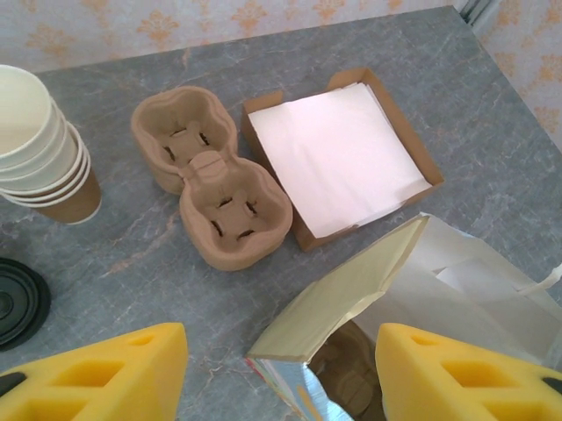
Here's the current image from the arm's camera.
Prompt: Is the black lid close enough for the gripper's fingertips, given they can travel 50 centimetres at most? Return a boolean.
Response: true

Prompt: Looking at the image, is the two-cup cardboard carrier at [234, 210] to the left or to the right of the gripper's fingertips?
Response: left

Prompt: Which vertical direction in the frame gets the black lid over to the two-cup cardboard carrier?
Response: up

